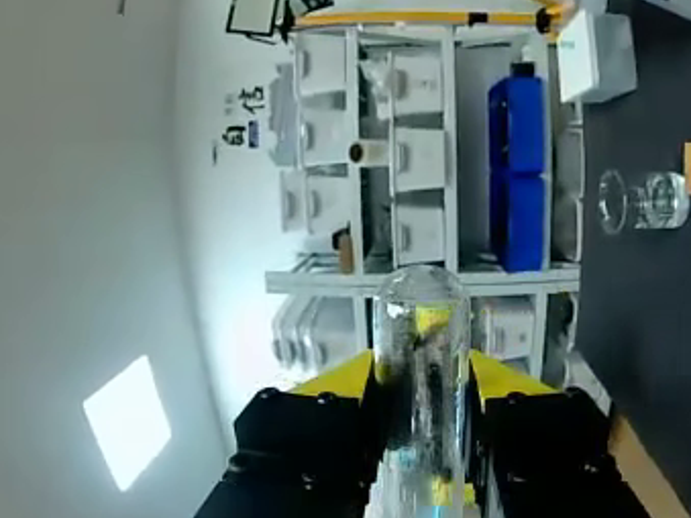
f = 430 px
I'd like to know which is nearer the camera: the surface at (451, 135) or the surface at (204, 196).
the surface at (451, 135)
Tell me the distance from the viewpoint to the surface at (288, 129).
2.39m
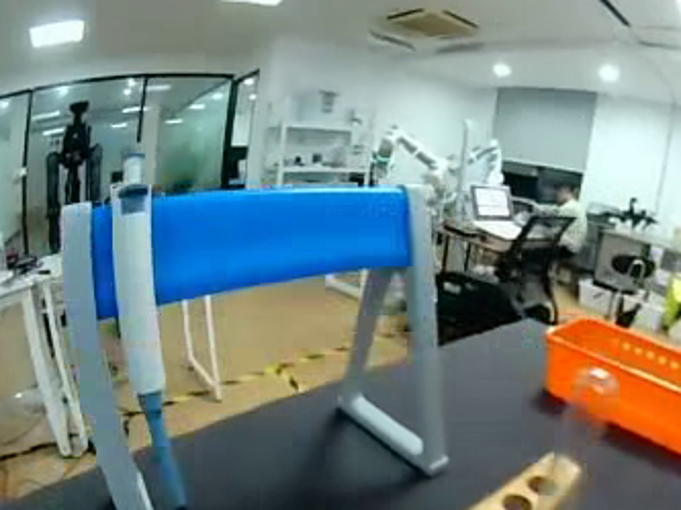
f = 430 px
I'd like to know which is nearer the camera: the surface at (266, 68) or the surface at (336, 427).
the surface at (336, 427)
Tell me the distance from the viewpoint to the surface at (348, 111).
5.06m
